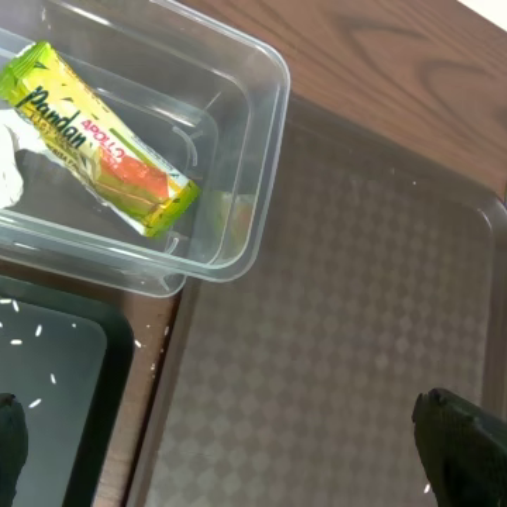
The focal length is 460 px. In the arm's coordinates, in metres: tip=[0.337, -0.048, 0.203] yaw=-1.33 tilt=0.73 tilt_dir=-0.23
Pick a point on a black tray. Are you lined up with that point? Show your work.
Black tray: at (80, 387)
Where the gripper would land if lowered straight down: (89, 362)
Offset right in the picture ≈ -0.004 m
Offset up in the picture ≈ -0.015 m
Picture right, in the arm's axes = (cos(yaw), sin(yaw)) = (cos(-1.33), sin(-1.33)) = (0.238, -0.971)
Picture up, in the arm's axes = (-sin(yaw), cos(yaw)) = (0.971, 0.238)
Move = offset right · picture right + offset up · picture up = -0.004 · (0.238, -0.971) + (-0.015) · (0.971, 0.238) = (-0.016, 0.000) m
New position = tip + move = (0.337, -0.048) + (-0.016, 0.000) = (0.321, -0.048) m
Distance to move = √((-0.016)² + 0.000²) = 0.016 m
Lined up (within 0.02 m)? 0.016 < 0.02, so yes
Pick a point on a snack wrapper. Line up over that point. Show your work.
Snack wrapper: at (95, 138)
Where the gripper would land if lowered straight down: (89, 362)
Offset right in the picture ≈ -0.007 m
Offset up in the picture ≈ 0.141 m
Picture right, in the arm's axes = (cos(yaw), sin(yaw)) = (cos(-1.33), sin(-1.33)) = (0.238, -0.971)
Picture up, in the arm's axes = (-sin(yaw), cos(yaw)) = (0.971, 0.238)
Move = offset right · picture right + offset up · picture up = -0.007 · (0.238, -0.971) + 0.141 · (0.971, 0.238) = (0.135, 0.040) m
New position = tip + move = (0.337, -0.048) + (0.135, 0.040) = (0.472, -0.008) m
Distance to move = √(0.135² + 0.040²) = 0.141 m
Lined up before moving (within 0.02 m)? 0.141 ≥ 0.02, so no
